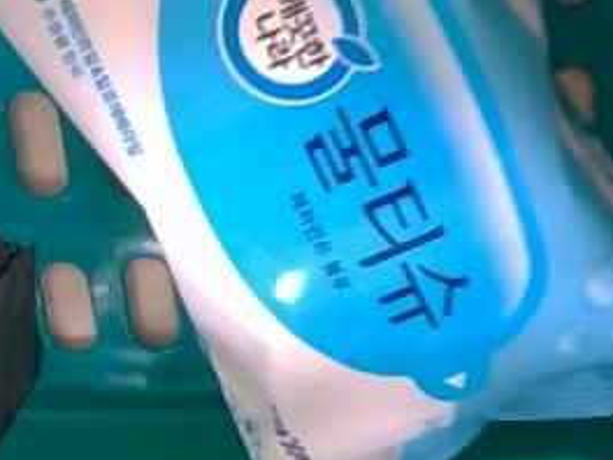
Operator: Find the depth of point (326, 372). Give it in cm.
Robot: 14.5 centimeters
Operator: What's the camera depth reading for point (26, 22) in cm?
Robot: 13.4 centimeters
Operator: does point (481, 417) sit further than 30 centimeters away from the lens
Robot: No
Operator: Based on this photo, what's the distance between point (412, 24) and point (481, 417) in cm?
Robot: 7.3 centimeters
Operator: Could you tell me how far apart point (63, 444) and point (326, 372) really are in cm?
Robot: 8.7 centimeters
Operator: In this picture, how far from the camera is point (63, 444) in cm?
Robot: 20.8 centimeters
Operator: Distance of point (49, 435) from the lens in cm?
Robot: 21.0 centimeters
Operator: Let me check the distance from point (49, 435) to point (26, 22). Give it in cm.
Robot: 10.8 centimeters
